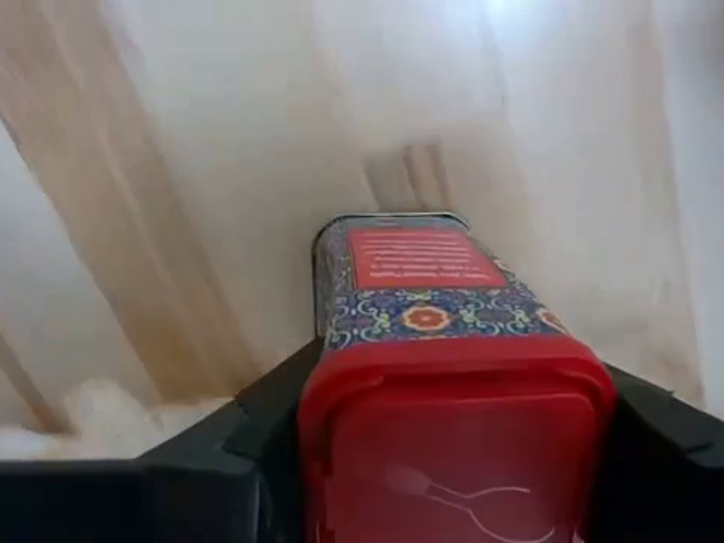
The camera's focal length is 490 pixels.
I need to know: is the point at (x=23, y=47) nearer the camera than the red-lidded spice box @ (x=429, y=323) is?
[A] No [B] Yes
A
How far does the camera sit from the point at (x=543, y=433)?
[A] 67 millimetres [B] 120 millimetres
A
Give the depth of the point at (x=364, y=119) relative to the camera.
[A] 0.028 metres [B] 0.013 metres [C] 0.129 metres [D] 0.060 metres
C
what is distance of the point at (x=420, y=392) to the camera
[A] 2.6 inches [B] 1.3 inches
A
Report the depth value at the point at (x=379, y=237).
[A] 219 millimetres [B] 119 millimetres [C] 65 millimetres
B
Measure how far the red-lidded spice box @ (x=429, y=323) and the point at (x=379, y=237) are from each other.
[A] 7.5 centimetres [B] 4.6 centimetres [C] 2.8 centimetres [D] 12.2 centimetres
B
